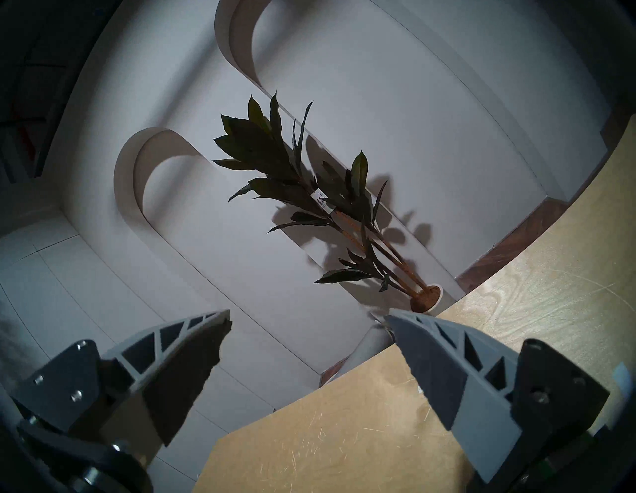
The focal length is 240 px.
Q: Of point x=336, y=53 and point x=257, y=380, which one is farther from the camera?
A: point x=257, y=380
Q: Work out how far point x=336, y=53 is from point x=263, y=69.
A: 0.44 m
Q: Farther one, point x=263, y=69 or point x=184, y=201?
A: point x=184, y=201
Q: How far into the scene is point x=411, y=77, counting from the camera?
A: 1.21 m
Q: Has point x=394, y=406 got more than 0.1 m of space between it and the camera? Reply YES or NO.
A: YES
